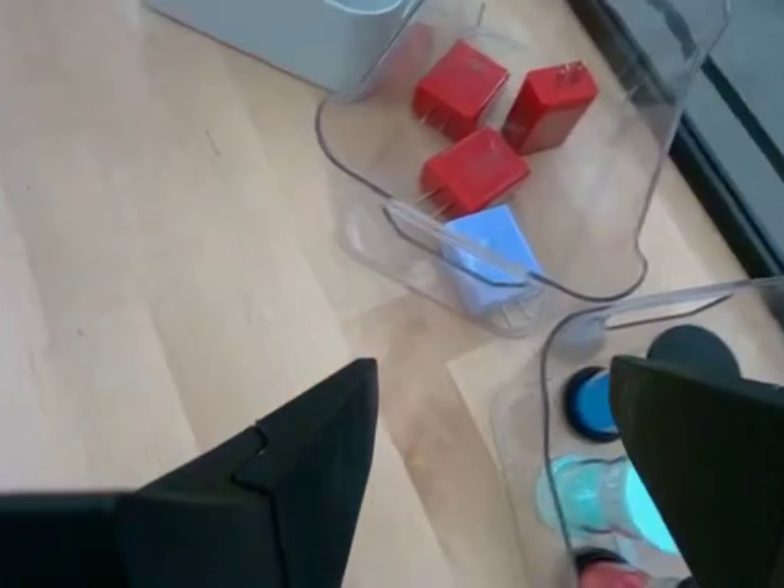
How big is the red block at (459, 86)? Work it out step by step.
Physical span ≈ 6.1 cm
Opposite edges: (434, 126), (480, 53)
Apparent span = √((480 − 434)² + (126 − 53)²) = 86 px
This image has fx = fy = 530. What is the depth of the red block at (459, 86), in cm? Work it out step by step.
Distance = focal length × physical span / apparent span = 530 × 6.1 / 86 = 37.6 cm
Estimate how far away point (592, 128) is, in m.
0.411
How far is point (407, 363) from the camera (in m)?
0.315
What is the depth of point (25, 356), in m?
0.272
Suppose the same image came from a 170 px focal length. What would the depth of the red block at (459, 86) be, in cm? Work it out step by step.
Distance = focal length × physical span / apparent span = 170 × 6.1 / 86 = 12.1 cm
